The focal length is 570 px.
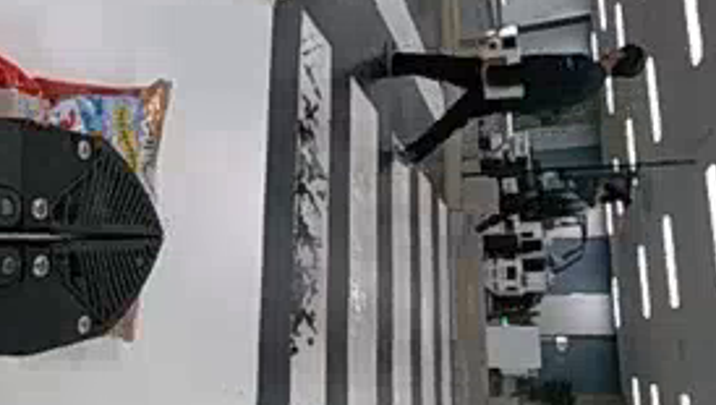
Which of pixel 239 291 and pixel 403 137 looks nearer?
pixel 239 291

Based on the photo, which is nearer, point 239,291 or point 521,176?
point 239,291

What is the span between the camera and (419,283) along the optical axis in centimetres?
488.3

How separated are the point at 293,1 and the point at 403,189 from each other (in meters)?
2.152

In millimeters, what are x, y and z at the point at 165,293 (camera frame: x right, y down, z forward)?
(-156, 74, 450)

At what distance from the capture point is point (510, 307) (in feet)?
32.698

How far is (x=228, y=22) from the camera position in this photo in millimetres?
588

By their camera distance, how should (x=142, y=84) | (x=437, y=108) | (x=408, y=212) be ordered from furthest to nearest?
1. (x=437, y=108)
2. (x=408, y=212)
3. (x=142, y=84)

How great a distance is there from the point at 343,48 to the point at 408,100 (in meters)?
1.663

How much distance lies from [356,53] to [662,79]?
6.020 metres

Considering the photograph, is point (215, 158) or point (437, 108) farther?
point (437, 108)

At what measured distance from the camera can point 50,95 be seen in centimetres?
36.0

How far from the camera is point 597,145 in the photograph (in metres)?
14.250

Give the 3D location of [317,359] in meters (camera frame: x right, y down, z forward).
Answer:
(-0.193, 0.739, 2.629)

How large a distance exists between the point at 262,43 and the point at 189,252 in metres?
0.288

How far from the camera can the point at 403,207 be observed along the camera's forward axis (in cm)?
451.1

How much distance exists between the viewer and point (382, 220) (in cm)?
386.7

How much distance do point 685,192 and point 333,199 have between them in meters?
5.643

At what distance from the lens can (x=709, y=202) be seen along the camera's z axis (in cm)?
600.7

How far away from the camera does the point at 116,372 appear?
15.27 inches

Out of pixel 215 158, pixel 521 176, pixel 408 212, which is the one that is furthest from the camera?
pixel 521 176

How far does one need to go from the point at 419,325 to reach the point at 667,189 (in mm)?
4945

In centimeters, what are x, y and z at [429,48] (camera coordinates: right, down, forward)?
(75.2, -163.0, 616.2)
